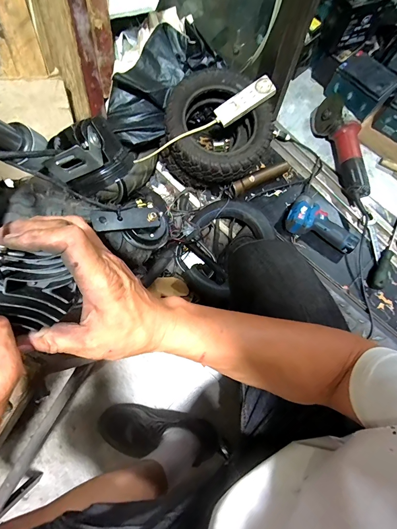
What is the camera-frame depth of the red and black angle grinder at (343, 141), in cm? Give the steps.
Opposite edges: (321, 102), (370, 193)
True span across the view ~ 28.9 cm
Apparent span = sqrt((370 - 321)**2 + (193 - 102)**2) = 103 px
Focal length ~ 290 px
Distance from the camera = focal length * true span / apparent span = 290 * 28.9 / 103 = 81.4 cm
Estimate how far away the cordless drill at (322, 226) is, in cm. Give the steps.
Opposite edges: (291, 204), (350, 253)
True span across the view ~ 20.1 cm
Apparent span = sqrt((350 - 291)**2 + (253 - 204)**2) = 77 px
Distance from the camera = focal length * true span / apparent span = 290 * 20.1 / 77 = 75.7 cm
